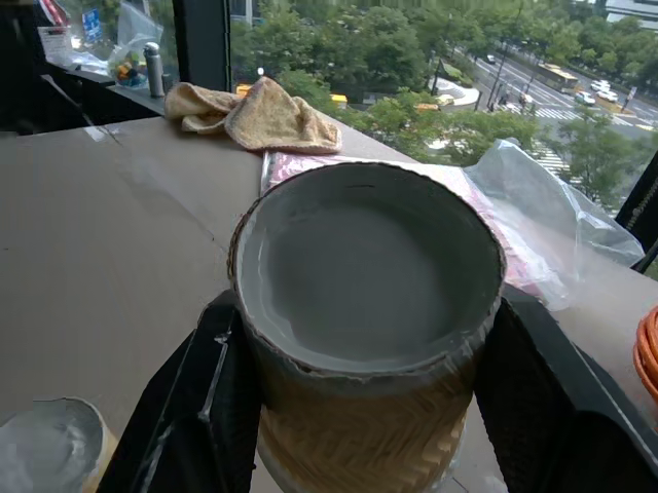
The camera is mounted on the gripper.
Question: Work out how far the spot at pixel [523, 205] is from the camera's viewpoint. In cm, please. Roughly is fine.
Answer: Estimated at 52cm.

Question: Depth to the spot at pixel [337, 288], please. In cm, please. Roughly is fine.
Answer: Roughly 8cm from the viewpoint.

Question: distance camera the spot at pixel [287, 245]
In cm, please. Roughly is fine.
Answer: Roughly 8cm from the viewpoint.

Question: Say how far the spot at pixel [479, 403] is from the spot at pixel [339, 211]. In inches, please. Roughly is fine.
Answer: Straight line: 2in.

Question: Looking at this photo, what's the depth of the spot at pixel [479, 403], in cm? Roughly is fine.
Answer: Somewhere near 8cm.

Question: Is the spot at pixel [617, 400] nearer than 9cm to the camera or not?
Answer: yes

